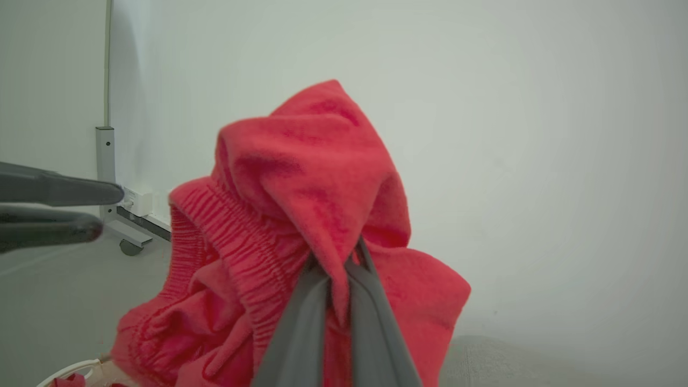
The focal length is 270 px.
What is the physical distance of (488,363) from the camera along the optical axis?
0.375 metres

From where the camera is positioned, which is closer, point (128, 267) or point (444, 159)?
point (444, 159)

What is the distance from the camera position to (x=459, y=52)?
20.62 inches

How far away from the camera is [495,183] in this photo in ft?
1.856

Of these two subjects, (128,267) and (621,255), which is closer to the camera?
(621,255)

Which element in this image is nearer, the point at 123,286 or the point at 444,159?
the point at 444,159

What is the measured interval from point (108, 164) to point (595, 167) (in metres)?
1.235

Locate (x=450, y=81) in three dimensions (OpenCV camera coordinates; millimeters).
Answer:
(225, -278, 544)

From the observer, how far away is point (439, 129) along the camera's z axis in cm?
57.5

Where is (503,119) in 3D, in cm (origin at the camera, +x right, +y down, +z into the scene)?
(33.0, -19.4, 53.0)

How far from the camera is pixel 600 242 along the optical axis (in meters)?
0.527

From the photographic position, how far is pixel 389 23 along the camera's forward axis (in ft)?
1.805

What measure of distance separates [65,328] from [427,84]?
3.214 ft

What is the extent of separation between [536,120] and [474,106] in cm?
12.2

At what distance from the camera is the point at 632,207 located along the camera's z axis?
49.2cm

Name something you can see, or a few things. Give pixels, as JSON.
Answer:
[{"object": "cloth", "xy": [306, 178]}]

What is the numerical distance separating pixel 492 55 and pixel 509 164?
22.0cm

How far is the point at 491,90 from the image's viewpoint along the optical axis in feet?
1.718
